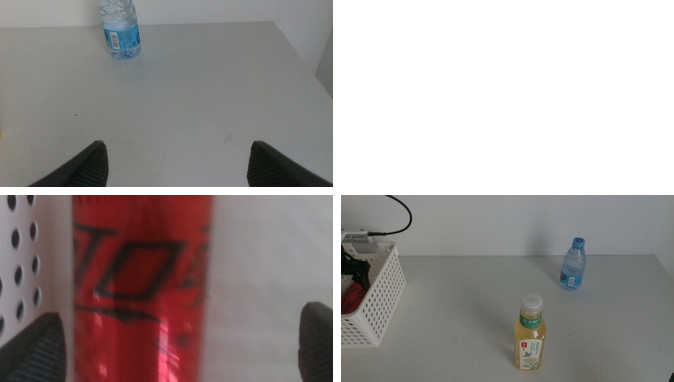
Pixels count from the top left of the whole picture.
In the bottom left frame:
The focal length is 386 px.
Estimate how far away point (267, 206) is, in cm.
19.2
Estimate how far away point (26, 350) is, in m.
0.093
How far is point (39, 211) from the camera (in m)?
0.190
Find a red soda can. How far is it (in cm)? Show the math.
Location: (142, 269)
Endpoints: (74, 274), (205, 274)
Apparent size = 205 - 74 = 131 px
Real size ~ 5.6 cm
Distance from the camera = focal length * real size / apparent size = 386 * 5.6 / 131 = 16.5 cm
